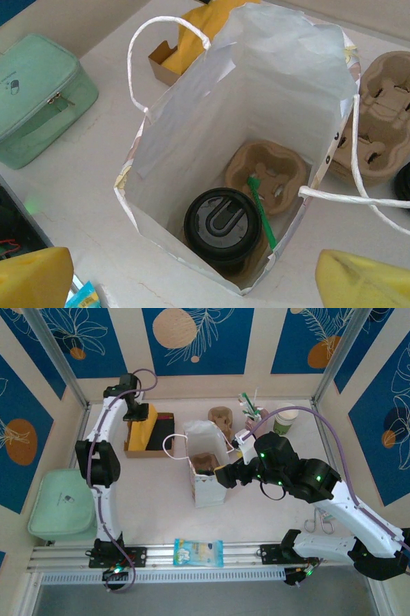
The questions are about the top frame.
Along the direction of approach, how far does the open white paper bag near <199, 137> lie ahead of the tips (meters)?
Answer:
About 0.219 m
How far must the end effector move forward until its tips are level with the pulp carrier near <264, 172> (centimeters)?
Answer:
About 32.5 cm
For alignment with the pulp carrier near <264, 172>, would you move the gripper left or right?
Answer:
Right
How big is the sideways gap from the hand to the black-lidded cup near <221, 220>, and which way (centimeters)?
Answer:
Right by 3.1 cm
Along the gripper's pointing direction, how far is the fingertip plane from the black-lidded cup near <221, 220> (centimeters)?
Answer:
About 17.5 cm
